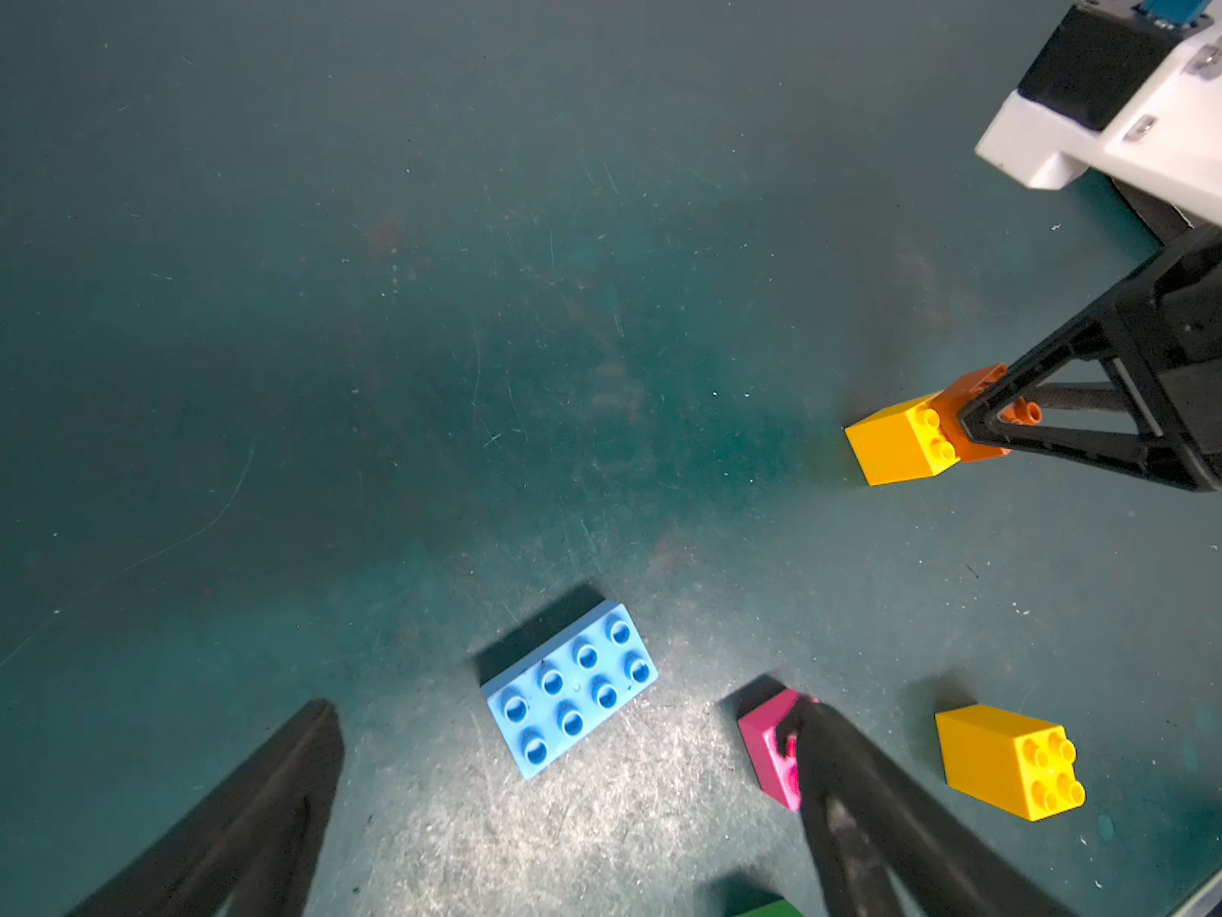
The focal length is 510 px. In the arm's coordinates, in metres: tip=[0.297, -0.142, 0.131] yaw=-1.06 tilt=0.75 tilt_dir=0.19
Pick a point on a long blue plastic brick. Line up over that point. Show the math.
Long blue plastic brick: at (585, 673)
Spot straight below the gripper: (483, 652)
Gap right in the image ≈ 0.036 m
Gap up in the image ≈ -0.006 m
Image right, in the arm's axes = (cos(yaw), sin(yaw)) = (cos(-1.06), sin(-1.06)) = (0.489, -0.872)
Image up, in the arm's axes = (-sin(yaw), cos(yaw)) = (0.872, 0.489)
Move = gap right × image right + gap up × image up = 0.036 × (0.489, -0.872) + (-0.006) × (0.872, 0.489) = (0.012, -0.034) m
New position = tip + move = (0.297, -0.142) + (0.012, -0.034) = (0.309, -0.176) m
Length of the move = √(0.012² + (-0.034)²) = 0.036 m
Lined up already (within 0.02 m)? 0.036 ≥ 0.02, so no
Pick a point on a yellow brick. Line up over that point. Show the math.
Yellow brick: at (1008, 753)
Spot straight below the gripper: (483, 652)
Gap right in the image ≈ 0.228 m
Gap up in the image ≈ -0.044 m
Image right, in the arm's axes = (cos(yaw), sin(yaw)) = (cos(-1.06), sin(-1.06)) = (0.489, -0.872)
Image up, in the arm's axes = (-sin(yaw), cos(yaw)) = (0.872, 0.489)
Move = gap right × image right + gap up × image up = 0.228 × (0.489, -0.872) + (-0.044) × (0.872, 0.489) = (0.073, -0.220) m
New position = tip + move = (0.297, -0.142) + (0.073, -0.220) = (0.370, -0.362) m
Length of the move = √(0.073² + (-0.220)²) = 0.232 m
Lined up already (within 0.02 m)? 0.232 ≥ 0.02, so no
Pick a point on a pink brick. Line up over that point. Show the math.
Pink brick: at (774, 766)
Spot straight below the gripper: (483, 652)
Gap right in the image ≈ 0.119 m
Gap up in the image ≈ -0.044 m
Image right, in the arm's axes = (cos(yaw), sin(yaw)) = (cos(-1.06), sin(-1.06)) = (0.489, -0.872)
Image up, in the arm's axes = (-sin(yaw), cos(yaw)) = (0.872, 0.489)
Move = gap right × image right + gap up × image up = 0.119 × (0.489, -0.872) + (-0.044) × (0.872, 0.489) = (0.020, -0.125) m
New position = tip + move = (0.297, -0.142) + (0.020, -0.125) = (0.317, -0.267) m
Length of the move = √(0.020² + (-0.125)²) = 0.127 m
Lined up already (within 0.02 m)? 0.127 ≥ 0.02, so no
